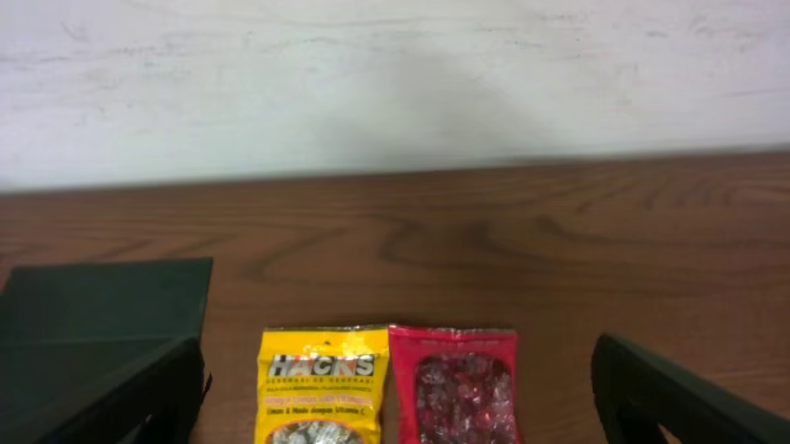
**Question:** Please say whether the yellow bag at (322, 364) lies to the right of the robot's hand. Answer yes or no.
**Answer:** No.

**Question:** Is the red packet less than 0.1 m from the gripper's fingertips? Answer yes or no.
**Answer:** No.

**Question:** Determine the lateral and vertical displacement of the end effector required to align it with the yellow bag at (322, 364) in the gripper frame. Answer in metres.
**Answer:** 0.059 m to the left, then 0.178 m down.

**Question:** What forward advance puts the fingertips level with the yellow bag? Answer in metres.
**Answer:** 0.182 m.

